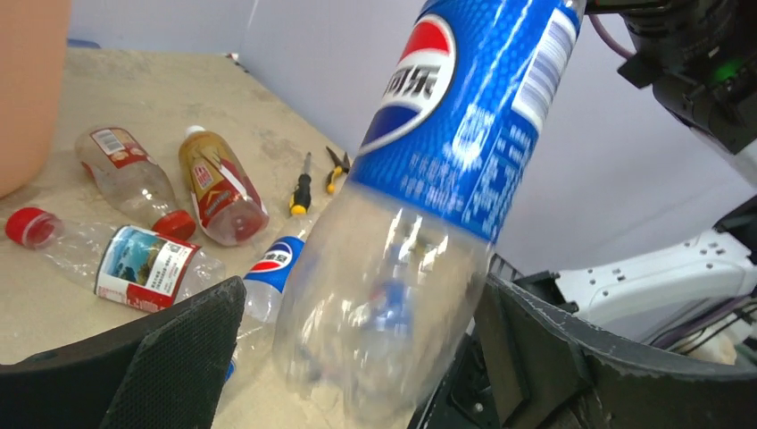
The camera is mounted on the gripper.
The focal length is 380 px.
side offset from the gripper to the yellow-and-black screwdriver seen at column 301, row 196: 11.0 centimeters left.
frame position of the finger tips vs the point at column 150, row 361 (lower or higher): Higher.
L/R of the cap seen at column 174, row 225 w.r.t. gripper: Left.
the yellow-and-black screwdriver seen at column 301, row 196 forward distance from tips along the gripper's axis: 30.9 centimeters.
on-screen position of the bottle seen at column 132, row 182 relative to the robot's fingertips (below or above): Above.
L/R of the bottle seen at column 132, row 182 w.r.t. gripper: Left.
